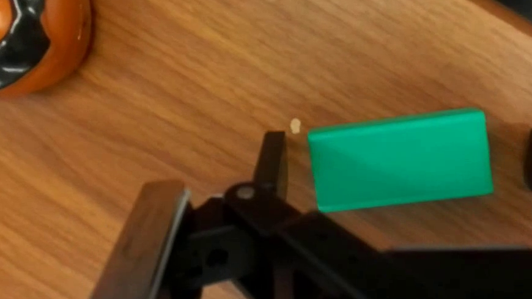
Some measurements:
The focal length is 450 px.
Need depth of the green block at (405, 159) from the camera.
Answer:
Looks like 152 mm.
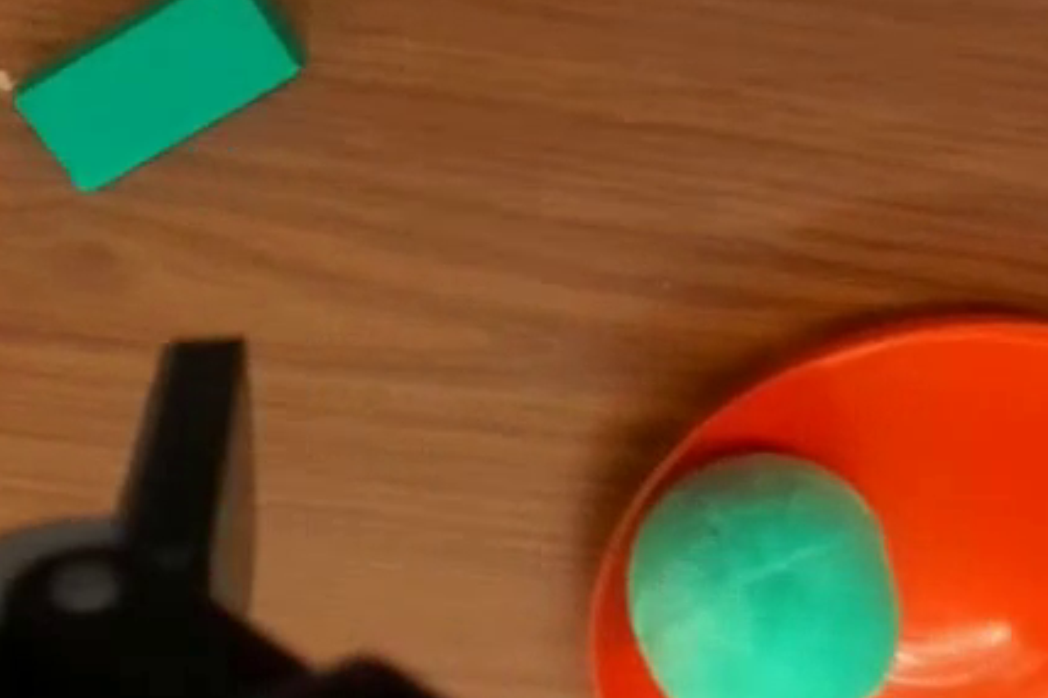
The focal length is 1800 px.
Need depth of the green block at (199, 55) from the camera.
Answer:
Looks like 395 mm.
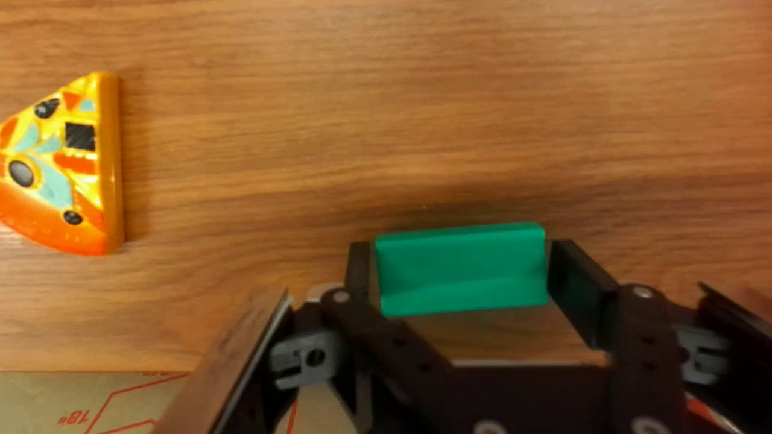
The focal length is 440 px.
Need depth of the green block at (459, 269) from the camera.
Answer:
Looks like 159 mm.
